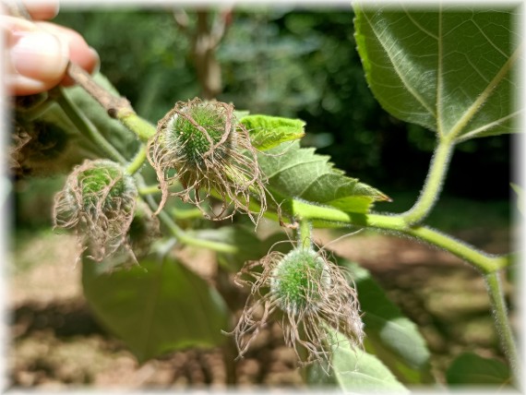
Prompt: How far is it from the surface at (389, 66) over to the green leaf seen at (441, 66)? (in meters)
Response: 0.012 meters

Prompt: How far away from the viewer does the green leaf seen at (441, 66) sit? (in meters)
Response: 0.210 meters

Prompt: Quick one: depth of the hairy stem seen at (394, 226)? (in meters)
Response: 0.197 meters

